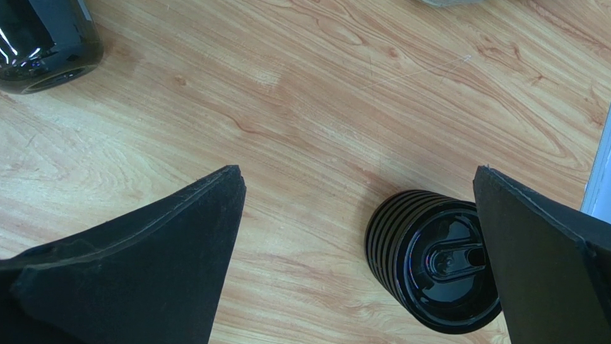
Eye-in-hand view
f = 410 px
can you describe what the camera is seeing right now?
it's a view down onto a light wood-grain surface, with two dark gripper fingers reaching in from the lower left and lower right. a shiny black ribbed can sits by the right finger, and a glossy dark rounded object is in the top left corner. there's also a bit of something pale at the top edge and a bluish strip along the right edge.
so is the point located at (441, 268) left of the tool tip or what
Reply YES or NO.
NO
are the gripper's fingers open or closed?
they're open, with a wide gap between them.
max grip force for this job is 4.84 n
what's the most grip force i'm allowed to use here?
4.84 n
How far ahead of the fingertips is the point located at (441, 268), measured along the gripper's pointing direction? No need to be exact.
3 cm
